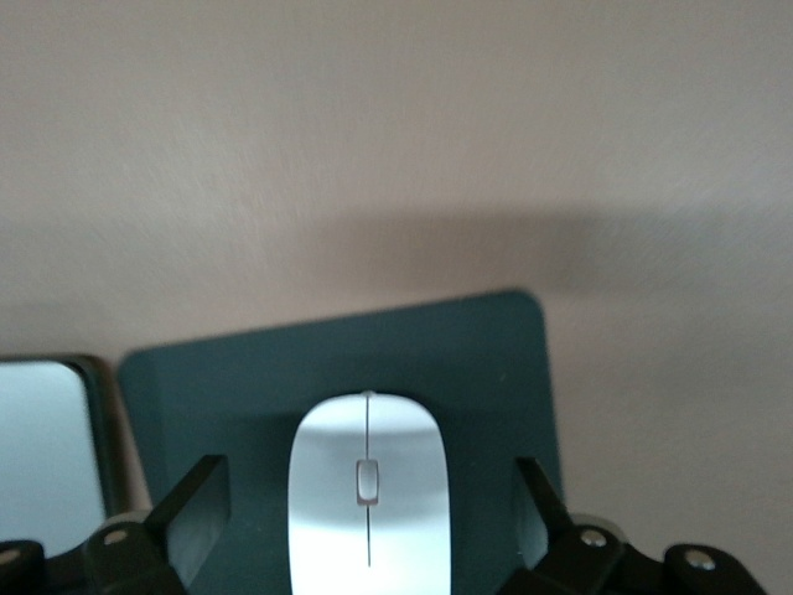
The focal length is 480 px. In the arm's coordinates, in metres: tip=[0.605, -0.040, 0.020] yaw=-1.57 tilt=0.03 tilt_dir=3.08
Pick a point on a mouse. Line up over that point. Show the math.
Mouse: pixel (368, 490)
Going straight down, the gripper lands at: (370, 482)
Error right in the image ≈ -0.001 m
Error up in the image ≈ -0.003 m
Image right, in the arm's axes = (cos(yaw), sin(yaw)) = (cos(-1.57), sin(-1.57)) = (0.001, -1.000)
Image up, in the arm's axes = (-sin(yaw), cos(yaw)) = (1.000, 0.001)
Move = error right × image right + error up × image up = -0.001 × (0.001, -1.000) + (-0.003) × (1.000, 0.001) = (-0.003, 0.001) m
Target = tip + move = (0.605, -0.040) + (-0.003, 0.001) = (0.602, -0.039) m
Length of the move = √((-0.003)² + 0.001²) = 0.003 m
Lined up to begin with (within 0.02 m)? 0.003 < 0.02, so yes
